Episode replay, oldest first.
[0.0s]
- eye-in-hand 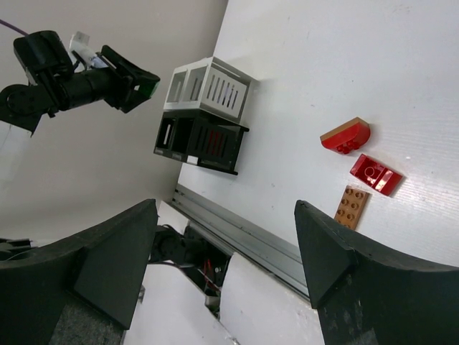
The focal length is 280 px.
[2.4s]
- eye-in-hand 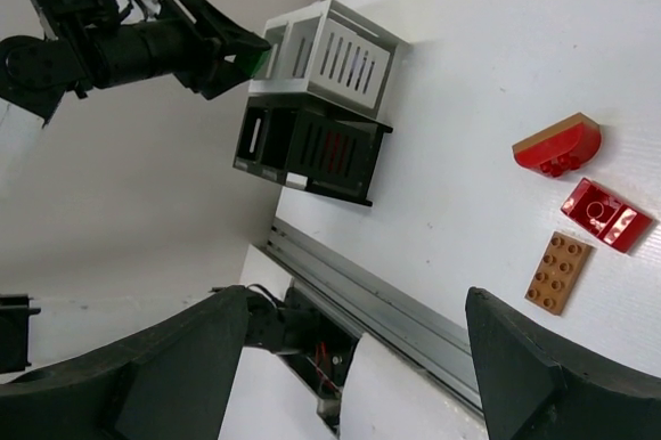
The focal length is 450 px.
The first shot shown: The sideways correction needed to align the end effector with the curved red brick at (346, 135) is 0.159 m right.
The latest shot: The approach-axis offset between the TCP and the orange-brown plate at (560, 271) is 0.132 m.
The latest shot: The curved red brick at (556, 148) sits 0.357 m from the camera.
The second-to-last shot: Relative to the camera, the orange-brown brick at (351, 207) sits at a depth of 0.387 m.
